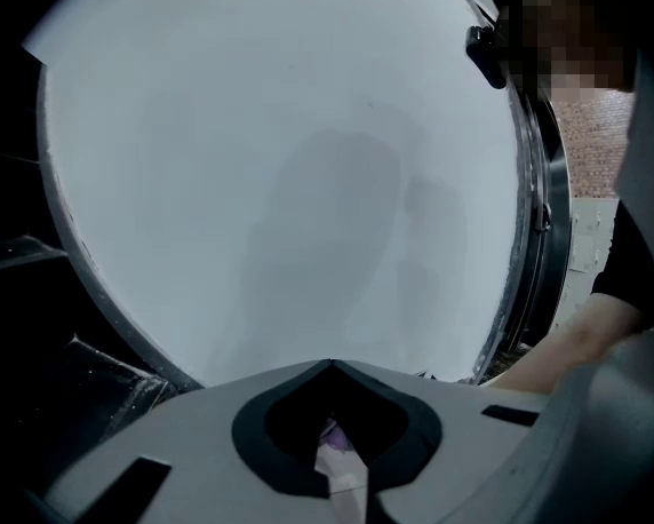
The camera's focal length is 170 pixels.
the spot at pixel (x=201, y=153) to the spot at pixel (x=401, y=283) dist (mm): 403
the spot at pixel (x=324, y=306) to the spot at pixel (x=495, y=280) dist (mm): 538
the spot at pixel (x=471, y=142) to the spot at pixel (x=413, y=121) dist (mm): 210
lens-to-spot at pixel (x=413, y=121) distance (mm): 277
nearer of the spot at pixel (x=201, y=153) and the spot at pixel (x=471, y=142): spot at pixel (x=201, y=153)
the spot at pixel (x=401, y=283) distance to camera (mm): 312
